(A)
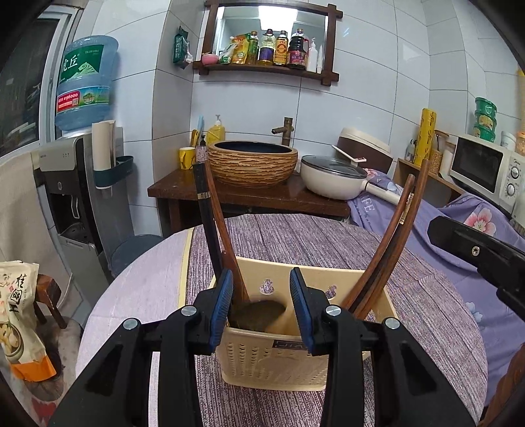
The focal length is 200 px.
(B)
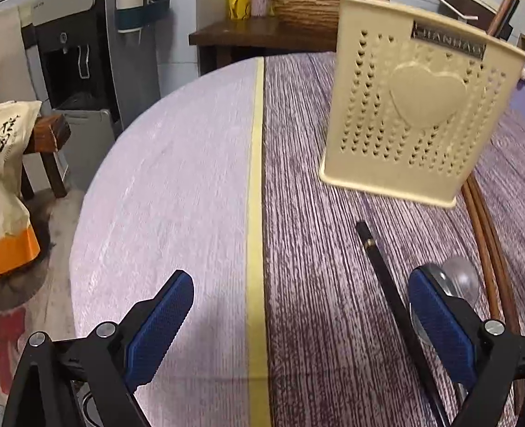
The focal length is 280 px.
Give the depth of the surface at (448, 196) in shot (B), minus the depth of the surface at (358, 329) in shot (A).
149 mm
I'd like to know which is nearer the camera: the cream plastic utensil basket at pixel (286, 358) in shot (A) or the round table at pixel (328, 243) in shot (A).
the cream plastic utensil basket
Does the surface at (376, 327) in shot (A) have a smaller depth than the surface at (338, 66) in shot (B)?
yep
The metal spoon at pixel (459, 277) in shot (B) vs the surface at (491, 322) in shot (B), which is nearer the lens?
the surface at (491, 322) in shot (B)
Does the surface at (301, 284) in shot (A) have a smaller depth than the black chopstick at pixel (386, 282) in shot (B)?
yep
